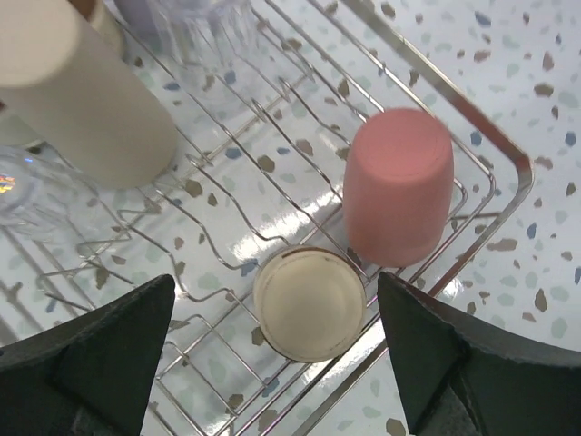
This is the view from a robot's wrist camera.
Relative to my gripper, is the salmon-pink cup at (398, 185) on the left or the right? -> right
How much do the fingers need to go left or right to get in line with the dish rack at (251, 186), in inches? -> left: 1.3
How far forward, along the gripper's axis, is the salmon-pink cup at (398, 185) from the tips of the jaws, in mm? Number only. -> 58
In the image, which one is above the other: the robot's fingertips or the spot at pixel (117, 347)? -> the robot's fingertips
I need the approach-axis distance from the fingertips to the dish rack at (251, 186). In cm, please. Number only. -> 16.3
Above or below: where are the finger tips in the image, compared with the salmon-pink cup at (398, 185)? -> below
